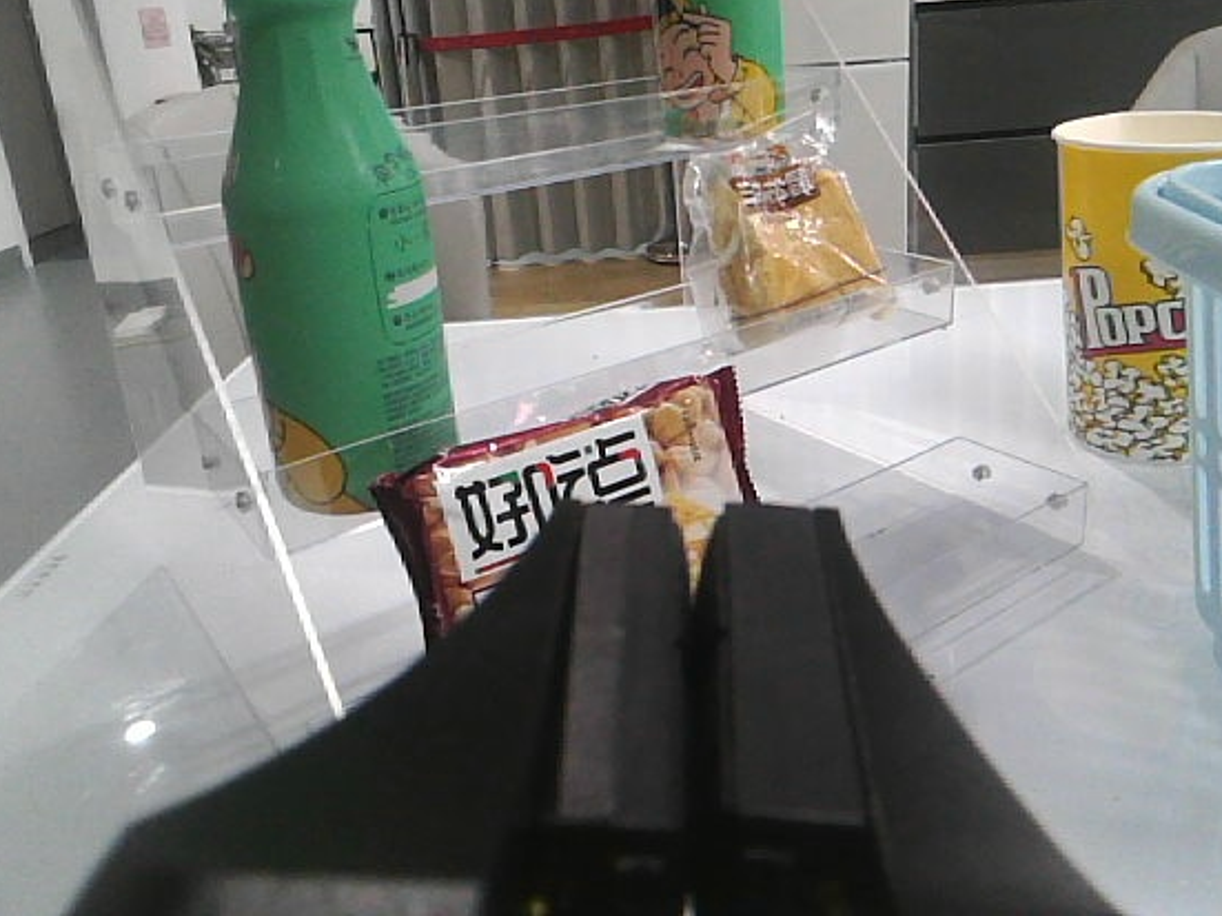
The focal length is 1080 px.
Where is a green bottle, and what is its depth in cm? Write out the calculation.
Position in the image: (331, 231)
Edge pixels: (225, 213), (422, 180)
Apparent size = sqrt((422 - 225)^2 + (213 - 180)^2) = 200 px
Actual size: about 6.3 cm
Depth = focal length * actual size / apparent size = 1080 * 6.3 / 200 = 34.0 cm
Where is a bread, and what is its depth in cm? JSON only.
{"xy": [790, 233], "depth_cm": 50.6}
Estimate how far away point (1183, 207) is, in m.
0.376
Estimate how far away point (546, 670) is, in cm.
8.3
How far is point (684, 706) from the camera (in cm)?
8.4
